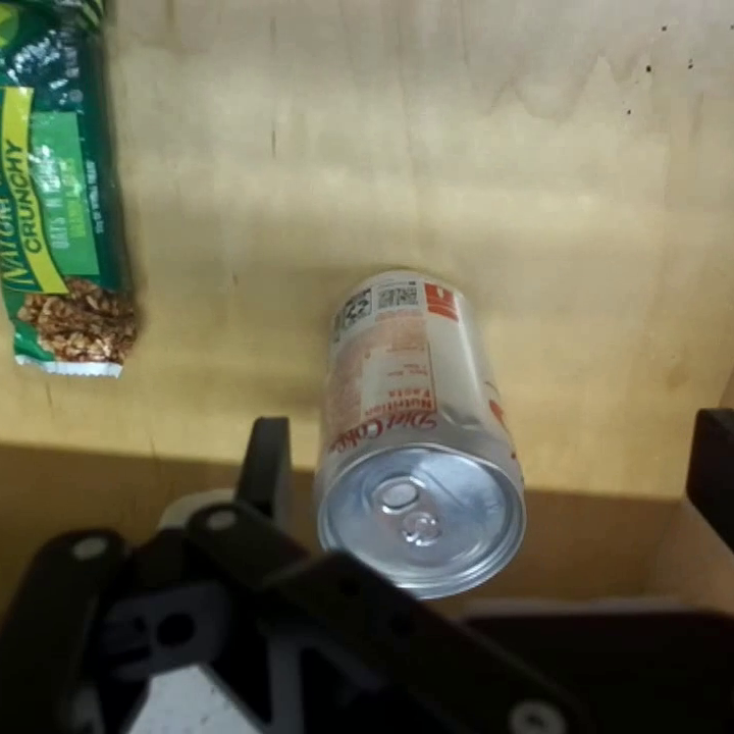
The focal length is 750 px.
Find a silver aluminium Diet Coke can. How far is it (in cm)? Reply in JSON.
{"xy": [415, 433], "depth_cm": 18.3}
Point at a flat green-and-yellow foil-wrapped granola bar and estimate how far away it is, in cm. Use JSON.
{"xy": [45, 194], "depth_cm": 22.5}
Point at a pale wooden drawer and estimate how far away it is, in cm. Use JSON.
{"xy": [570, 182], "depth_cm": 25.0}
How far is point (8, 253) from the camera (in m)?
0.235
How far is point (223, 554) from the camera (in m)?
0.108
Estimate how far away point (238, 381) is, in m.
0.287
